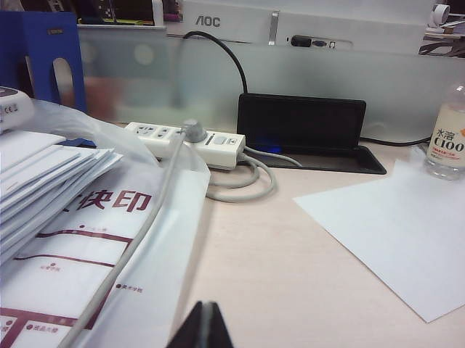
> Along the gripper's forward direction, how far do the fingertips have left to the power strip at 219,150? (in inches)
About 14 inches.
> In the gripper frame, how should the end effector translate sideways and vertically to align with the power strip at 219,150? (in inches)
Left by 1 inch; down by 5 inches.
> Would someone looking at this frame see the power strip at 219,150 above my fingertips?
Yes.
